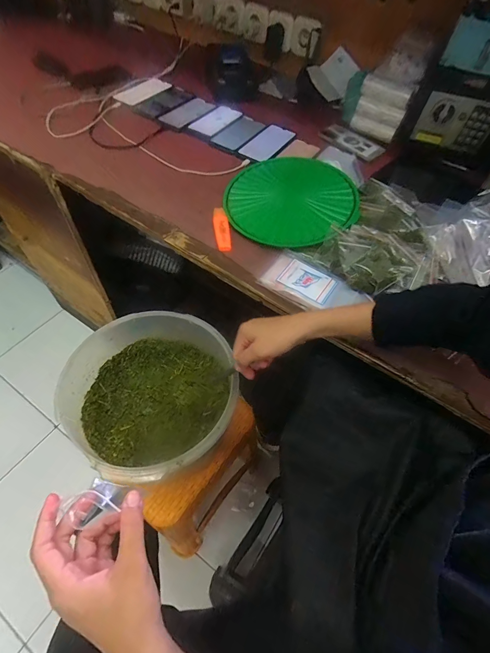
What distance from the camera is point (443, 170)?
0.783 m

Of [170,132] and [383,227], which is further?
[170,132]

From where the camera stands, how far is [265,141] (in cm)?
73.4

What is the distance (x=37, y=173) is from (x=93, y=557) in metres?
0.692

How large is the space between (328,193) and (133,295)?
2.925 feet

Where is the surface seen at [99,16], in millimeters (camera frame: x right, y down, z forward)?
(-528, -1128, 1142)

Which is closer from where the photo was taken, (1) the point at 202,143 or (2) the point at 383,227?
(2) the point at 383,227

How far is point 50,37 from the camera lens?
3.895ft

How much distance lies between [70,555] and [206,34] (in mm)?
1297

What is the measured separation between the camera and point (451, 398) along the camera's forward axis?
1.393 feet

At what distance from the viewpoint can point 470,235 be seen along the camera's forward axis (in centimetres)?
54.4

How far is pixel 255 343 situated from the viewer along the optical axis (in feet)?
1.334

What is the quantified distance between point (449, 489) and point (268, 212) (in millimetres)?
501

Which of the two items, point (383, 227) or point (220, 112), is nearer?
point (383, 227)

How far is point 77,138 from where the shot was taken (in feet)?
2.358

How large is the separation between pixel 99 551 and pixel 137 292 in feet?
3.464

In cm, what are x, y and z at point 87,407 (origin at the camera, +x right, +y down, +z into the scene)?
(-24.5, 12.7, 48.8)

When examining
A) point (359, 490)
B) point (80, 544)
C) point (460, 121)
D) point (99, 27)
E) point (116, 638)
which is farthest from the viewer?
point (99, 27)

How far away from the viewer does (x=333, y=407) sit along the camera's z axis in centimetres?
52.3

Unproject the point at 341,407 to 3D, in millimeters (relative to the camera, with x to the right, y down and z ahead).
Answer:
(159, 133, 515)

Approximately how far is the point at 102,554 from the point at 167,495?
0.287 meters

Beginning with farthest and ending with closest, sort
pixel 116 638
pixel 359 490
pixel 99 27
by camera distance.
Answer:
pixel 99 27
pixel 359 490
pixel 116 638

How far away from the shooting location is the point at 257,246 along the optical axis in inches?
21.88
